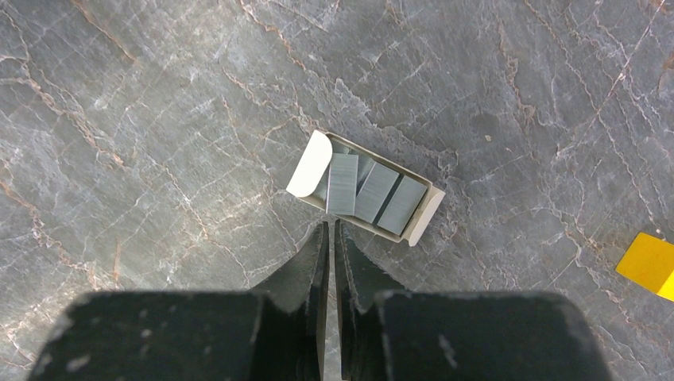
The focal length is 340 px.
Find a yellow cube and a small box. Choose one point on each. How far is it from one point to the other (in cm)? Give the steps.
Yellow cube: at (647, 262), depth ≈ 17.6 cm
Small box: at (315, 162), depth ≈ 14.3 cm
Offset in the image plane ≈ 17.6 cm
Depth offset = 17.6 − 14.3 = 3.3 cm
Distance = √(offset in the image plane² + depth offset²) = √(17.6² + 3.3²) = 17.9 cm
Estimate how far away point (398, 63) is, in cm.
15.2
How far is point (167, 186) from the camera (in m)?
0.159
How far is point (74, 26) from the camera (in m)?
0.139
